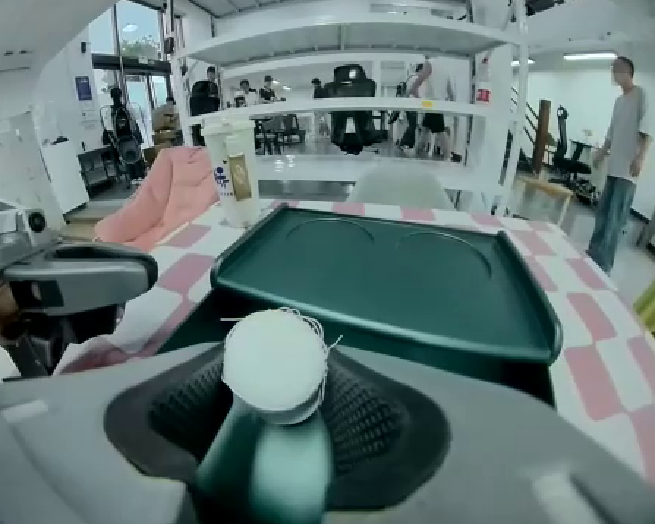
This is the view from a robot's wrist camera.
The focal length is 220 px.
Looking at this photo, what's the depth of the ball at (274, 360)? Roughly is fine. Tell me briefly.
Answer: In this image, the depth of the ball at (274, 360) is roughly 8 cm.
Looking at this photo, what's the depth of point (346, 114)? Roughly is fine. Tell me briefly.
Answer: In this image, the depth of point (346, 114) is roughly 193 cm.
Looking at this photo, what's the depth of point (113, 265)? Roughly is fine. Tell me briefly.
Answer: In this image, the depth of point (113, 265) is roughly 10 cm.
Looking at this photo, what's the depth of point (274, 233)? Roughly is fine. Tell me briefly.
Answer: In this image, the depth of point (274, 233) is roughly 21 cm.
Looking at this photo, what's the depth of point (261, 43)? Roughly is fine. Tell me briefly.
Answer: In this image, the depth of point (261, 43) is roughly 88 cm.
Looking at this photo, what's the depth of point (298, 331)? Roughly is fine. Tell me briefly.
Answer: In this image, the depth of point (298, 331) is roughly 9 cm.
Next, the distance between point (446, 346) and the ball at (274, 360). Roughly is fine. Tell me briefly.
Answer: Between point (446, 346) and the ball at (274, 360), the distance is 10 cm.
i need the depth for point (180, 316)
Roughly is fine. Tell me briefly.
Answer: The camera sees point (180, 316) at a depth of 21 cm.
